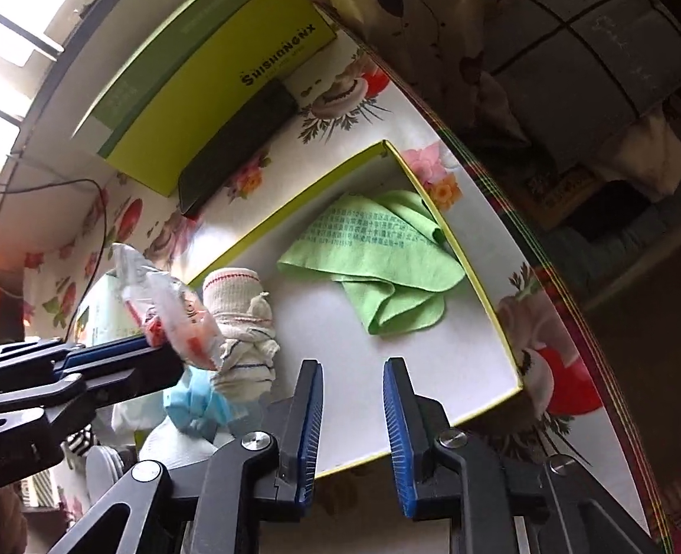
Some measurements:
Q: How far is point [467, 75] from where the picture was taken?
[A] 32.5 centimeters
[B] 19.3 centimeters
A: [A]
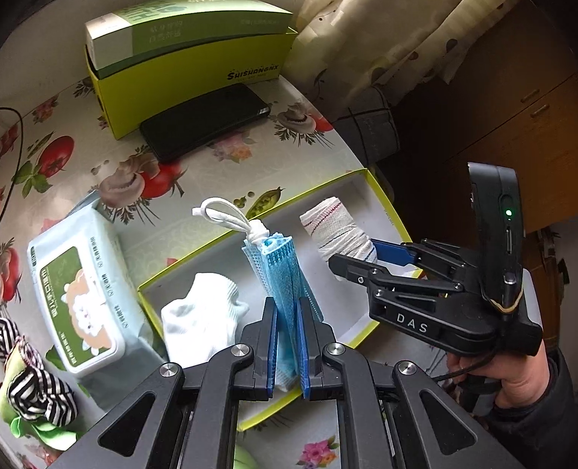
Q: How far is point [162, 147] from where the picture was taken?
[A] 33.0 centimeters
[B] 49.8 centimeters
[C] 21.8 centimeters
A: [C]
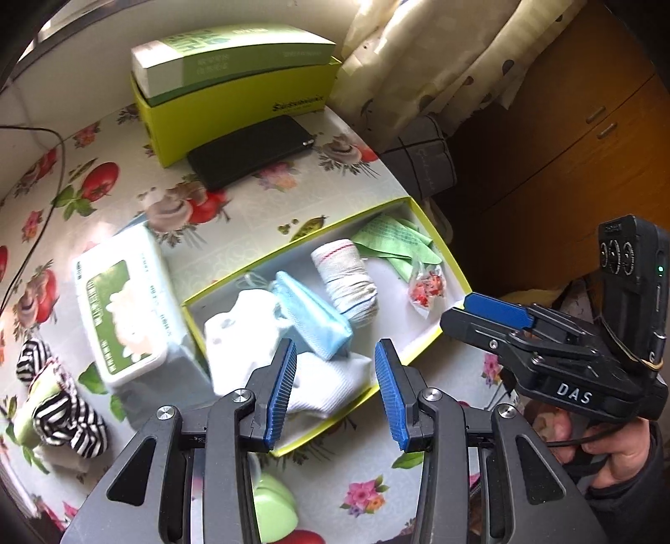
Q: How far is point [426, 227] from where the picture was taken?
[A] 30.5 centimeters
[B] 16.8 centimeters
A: [A]
